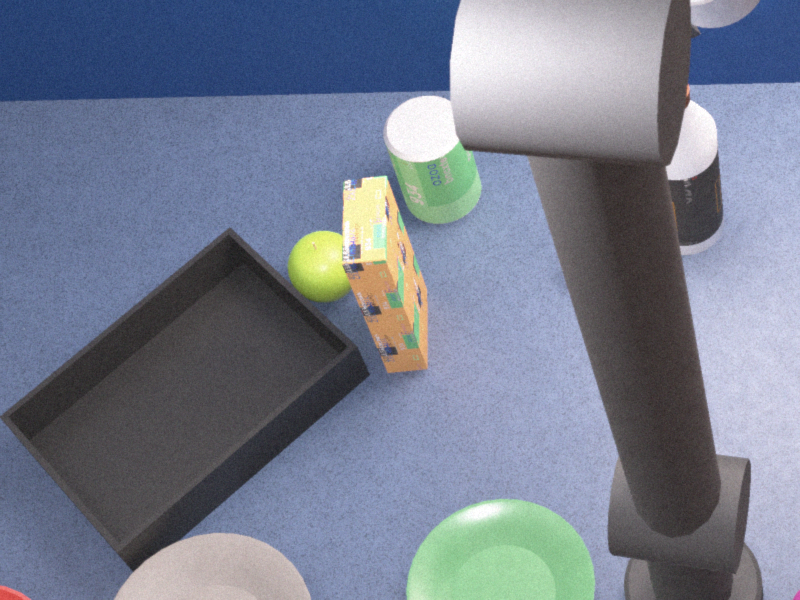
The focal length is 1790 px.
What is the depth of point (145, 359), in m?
1.678
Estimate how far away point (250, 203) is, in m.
1.752
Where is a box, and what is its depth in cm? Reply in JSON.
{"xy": [384, 274], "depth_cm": 147.9}
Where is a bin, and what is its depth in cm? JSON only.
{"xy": [186, 397], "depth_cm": 164.8}
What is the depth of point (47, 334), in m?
1.720
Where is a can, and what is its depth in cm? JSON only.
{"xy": [431, 161], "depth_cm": 160.5}
